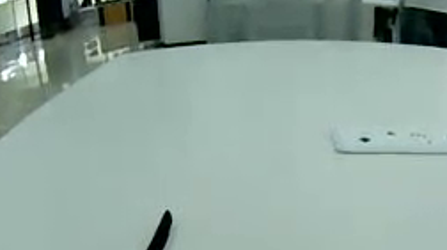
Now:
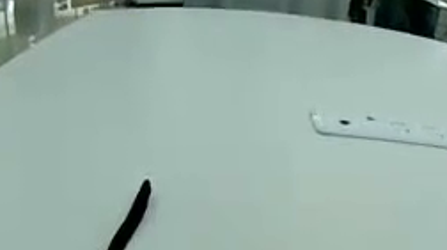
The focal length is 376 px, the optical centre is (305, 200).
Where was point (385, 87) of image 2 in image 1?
[406, 101]
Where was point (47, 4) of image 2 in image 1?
[77, 51]
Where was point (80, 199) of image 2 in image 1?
[106, 232]
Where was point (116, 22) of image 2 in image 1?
[140, 62]
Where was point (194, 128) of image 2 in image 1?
[215, 158]
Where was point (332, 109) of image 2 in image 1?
[352, 127]
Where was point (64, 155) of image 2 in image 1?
[91, 192]
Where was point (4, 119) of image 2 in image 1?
[34, 162]
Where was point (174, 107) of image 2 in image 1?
[196, 139]
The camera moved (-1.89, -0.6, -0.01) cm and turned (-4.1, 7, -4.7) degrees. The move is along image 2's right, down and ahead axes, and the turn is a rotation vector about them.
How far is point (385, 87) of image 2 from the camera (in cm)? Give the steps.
Match in image 1: (406, 101)
Lens distortion: too large to triangulate
Depth by eye ≈ 48.0 cm
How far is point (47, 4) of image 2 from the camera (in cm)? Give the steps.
Match in image 1: (77, 51)
Lens distortion: too large to triangulate
Depth by eye ≈ 345.4 cm
